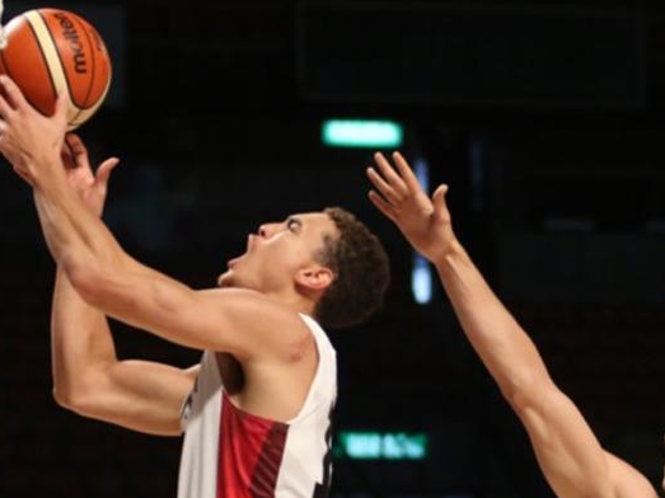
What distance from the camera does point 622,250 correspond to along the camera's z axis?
1267 inches

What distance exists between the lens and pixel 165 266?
102 ft

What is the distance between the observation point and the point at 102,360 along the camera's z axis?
949cm

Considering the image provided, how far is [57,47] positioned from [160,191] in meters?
25.2

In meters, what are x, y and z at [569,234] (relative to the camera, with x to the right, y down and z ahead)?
(1.78, -0.11, 32.13)

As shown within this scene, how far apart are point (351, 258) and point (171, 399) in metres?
0.64

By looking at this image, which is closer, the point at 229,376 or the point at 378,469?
the point at 229,376

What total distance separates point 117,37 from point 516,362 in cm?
1823

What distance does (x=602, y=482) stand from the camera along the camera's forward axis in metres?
9.52

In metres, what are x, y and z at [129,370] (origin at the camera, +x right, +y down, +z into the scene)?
(-0.45, 0.27, 9.45)

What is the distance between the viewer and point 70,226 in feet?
27.4

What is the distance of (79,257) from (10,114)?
39 cm

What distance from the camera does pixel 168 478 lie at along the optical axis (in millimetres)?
24658

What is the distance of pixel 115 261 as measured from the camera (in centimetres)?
832

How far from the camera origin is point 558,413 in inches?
366

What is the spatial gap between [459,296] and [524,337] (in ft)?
0.93

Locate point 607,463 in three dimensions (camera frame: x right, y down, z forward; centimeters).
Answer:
(61, 48, 952)

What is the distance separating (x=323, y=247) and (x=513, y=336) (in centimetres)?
55

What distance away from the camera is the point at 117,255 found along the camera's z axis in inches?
328

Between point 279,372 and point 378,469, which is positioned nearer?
point 279,372
